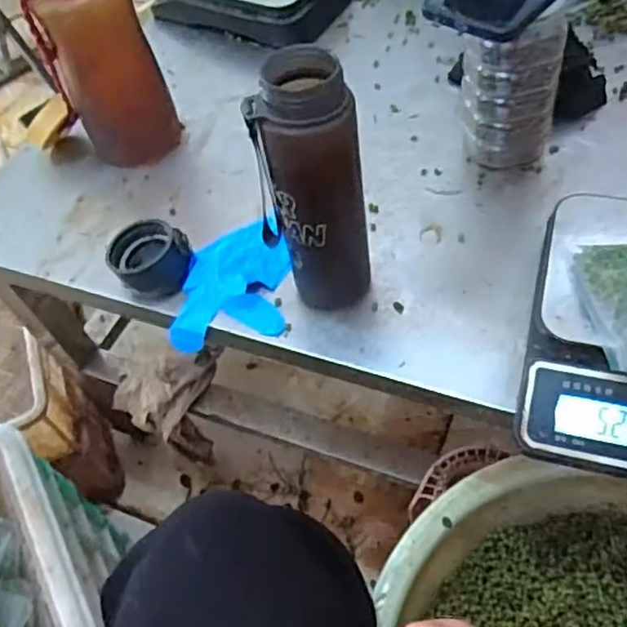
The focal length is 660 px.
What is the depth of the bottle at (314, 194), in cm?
47.1
